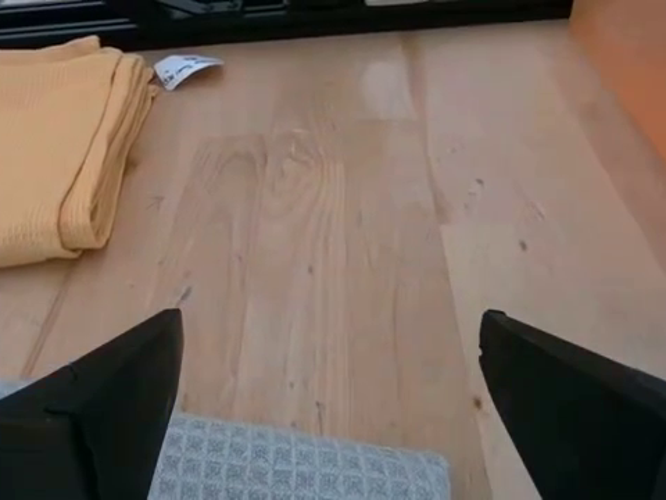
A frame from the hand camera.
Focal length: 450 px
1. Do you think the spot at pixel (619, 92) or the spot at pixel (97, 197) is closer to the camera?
the spot at pixel (97, 197)
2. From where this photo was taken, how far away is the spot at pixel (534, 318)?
199 millimetres
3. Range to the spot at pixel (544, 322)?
197 millimetres
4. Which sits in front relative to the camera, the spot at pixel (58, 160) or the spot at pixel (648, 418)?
the spot at pixel (648, 418)
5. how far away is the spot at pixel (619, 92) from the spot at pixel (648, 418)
290 millimetres
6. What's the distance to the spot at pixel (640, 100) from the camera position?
273 millimetres
